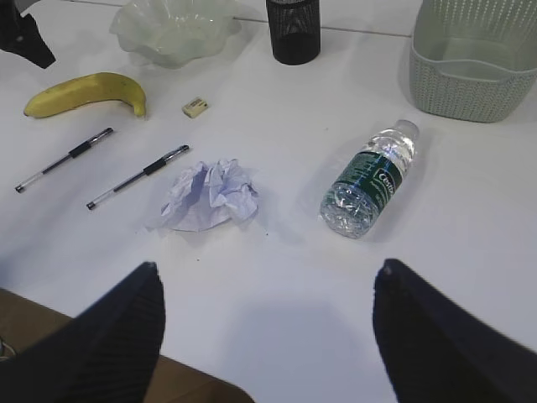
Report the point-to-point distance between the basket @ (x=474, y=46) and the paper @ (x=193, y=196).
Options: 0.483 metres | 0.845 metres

0.483 metres

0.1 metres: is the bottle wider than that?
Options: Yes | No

No

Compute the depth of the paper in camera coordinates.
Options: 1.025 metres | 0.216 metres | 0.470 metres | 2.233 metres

0.470 metres

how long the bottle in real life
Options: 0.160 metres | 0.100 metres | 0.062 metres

0.160 metres

